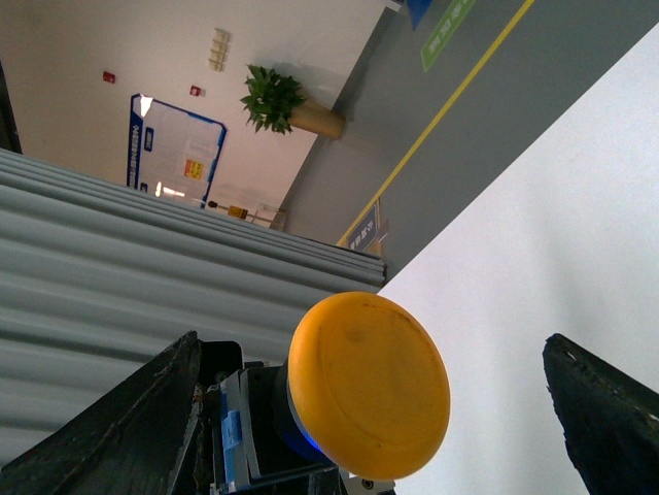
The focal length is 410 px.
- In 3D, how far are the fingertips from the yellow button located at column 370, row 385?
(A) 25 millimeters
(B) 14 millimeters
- A
